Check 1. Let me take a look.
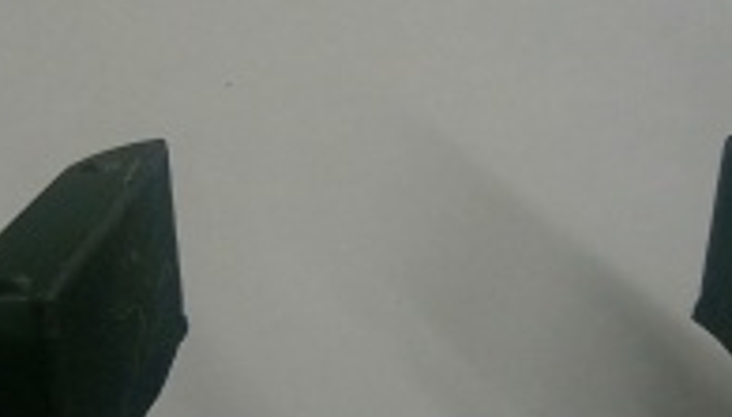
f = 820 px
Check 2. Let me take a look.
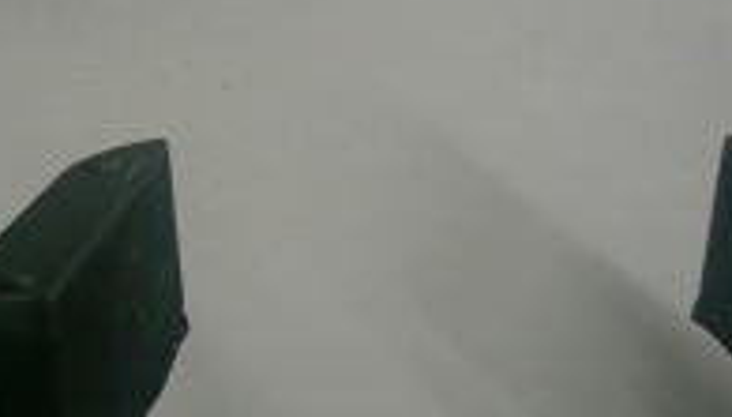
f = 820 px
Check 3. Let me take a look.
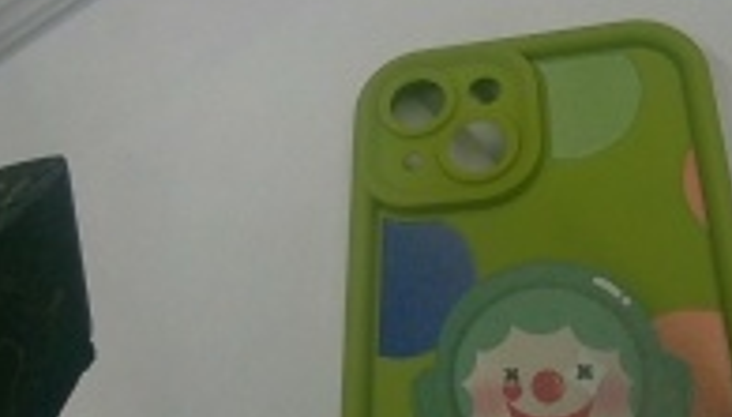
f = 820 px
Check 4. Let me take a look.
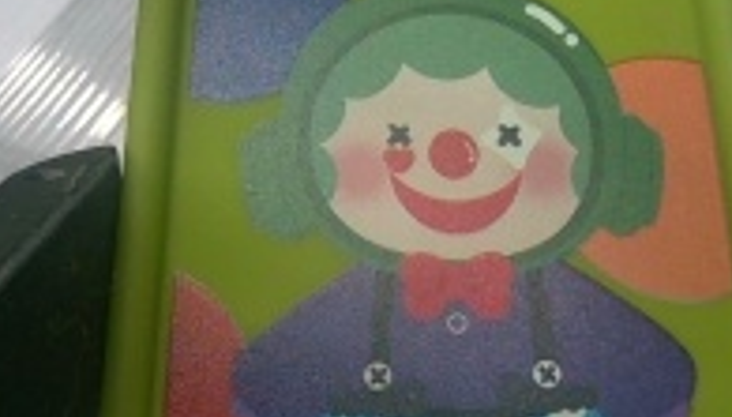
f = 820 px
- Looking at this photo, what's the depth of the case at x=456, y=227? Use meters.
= 0.089
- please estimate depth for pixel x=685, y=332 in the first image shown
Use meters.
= 0.127
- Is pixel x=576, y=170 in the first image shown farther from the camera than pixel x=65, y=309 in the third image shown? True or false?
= true
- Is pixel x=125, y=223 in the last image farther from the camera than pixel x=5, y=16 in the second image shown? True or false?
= false
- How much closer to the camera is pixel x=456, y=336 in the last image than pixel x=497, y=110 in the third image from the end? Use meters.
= 0.073
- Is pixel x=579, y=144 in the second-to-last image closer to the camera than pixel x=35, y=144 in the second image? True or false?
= true
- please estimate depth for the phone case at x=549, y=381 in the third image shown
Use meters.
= 0.146
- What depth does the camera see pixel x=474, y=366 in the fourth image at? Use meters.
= 0.085
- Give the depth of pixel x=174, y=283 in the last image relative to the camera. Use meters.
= 0.089
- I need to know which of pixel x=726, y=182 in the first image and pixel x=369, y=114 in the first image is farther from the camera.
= pixel x=369, y=114 in the first image
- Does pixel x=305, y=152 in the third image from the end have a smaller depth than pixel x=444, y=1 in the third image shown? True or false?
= true
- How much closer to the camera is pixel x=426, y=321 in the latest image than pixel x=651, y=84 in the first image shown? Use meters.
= 0.064
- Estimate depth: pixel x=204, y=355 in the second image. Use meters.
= 0.158
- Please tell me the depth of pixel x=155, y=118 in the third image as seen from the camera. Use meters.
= 0.217
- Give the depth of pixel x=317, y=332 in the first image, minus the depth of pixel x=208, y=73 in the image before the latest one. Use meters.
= -0.068
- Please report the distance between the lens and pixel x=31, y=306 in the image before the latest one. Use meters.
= 0.082
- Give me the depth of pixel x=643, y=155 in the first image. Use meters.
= 0.144
